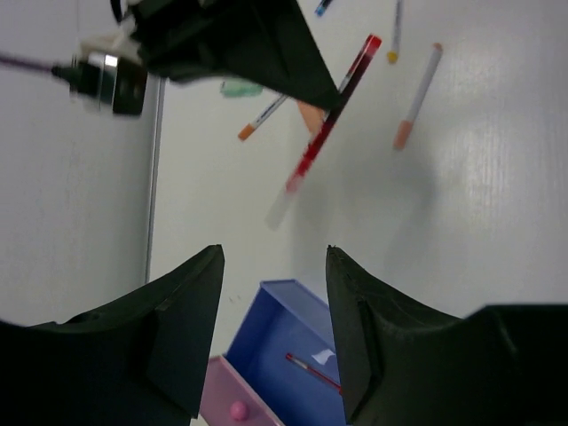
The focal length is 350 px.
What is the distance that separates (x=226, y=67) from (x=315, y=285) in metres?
0.315

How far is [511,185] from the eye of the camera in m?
0.342

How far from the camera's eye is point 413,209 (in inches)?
15.56

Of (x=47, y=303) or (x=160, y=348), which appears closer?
(x=160, y=348)

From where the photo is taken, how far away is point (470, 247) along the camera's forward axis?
1.174 ft

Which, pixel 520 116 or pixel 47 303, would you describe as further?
pixel 47 303

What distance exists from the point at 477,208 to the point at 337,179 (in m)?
0.167

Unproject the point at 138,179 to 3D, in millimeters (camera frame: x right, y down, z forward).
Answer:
(-309, -70, 722)

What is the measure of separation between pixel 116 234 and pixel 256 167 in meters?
0.342

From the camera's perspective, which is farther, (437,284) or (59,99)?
(59,99)

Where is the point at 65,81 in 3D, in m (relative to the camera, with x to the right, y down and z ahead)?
(-0.149, -0.089, 0.231)

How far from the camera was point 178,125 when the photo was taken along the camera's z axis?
658mm

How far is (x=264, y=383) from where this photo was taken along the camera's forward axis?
0.482 metres

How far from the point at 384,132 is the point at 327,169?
0.086 metres

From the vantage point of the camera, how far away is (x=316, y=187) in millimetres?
471

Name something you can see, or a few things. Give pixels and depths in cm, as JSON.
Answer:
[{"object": "held pen", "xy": [324, 133], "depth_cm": 23.8}, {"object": "thin red pen", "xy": [311, 369], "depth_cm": 44.5}, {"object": "blue container", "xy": [280, 341], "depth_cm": 47.9}, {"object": "pink container", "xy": [223, 390], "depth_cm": 38.6}]

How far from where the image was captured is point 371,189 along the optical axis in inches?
16.76

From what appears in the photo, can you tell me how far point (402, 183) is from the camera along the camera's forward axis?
1.328 feet
